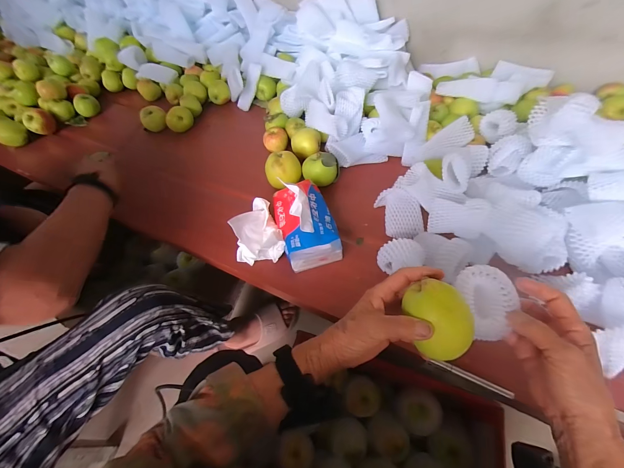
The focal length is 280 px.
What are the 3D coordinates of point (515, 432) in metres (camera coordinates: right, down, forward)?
(0.325, 0.319, 0.446)

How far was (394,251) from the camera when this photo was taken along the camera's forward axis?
407mm

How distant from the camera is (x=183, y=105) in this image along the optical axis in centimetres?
73.9

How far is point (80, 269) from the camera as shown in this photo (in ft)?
1.16

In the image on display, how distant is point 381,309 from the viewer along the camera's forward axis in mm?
299

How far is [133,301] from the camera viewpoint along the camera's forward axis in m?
0.40

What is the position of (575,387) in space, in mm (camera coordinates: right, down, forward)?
(228, 133, 241)

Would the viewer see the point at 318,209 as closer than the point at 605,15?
Yes

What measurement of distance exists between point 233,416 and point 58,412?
28.8 centimetres

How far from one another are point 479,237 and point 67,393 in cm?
62.3

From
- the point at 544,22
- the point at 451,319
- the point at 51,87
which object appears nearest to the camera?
the point at 451,319

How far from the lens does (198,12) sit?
2.942 ft

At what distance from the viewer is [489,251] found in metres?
0.43

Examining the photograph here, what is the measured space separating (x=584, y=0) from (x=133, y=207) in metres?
1.00

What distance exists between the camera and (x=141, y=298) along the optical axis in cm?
40.7

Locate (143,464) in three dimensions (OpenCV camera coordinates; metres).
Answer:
(-0.148, 0.202, 0.245)

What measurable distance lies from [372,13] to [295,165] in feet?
1.72

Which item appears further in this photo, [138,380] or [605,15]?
[138,380]

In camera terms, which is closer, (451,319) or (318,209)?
(451,319)

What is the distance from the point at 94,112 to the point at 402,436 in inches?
44.91

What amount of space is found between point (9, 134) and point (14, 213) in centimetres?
40.3

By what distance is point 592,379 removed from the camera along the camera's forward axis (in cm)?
24.0

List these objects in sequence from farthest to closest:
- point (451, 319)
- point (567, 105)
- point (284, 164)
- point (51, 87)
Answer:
point (51, 87)
point (284, 164)
point (567, 105)
point (451, 319)
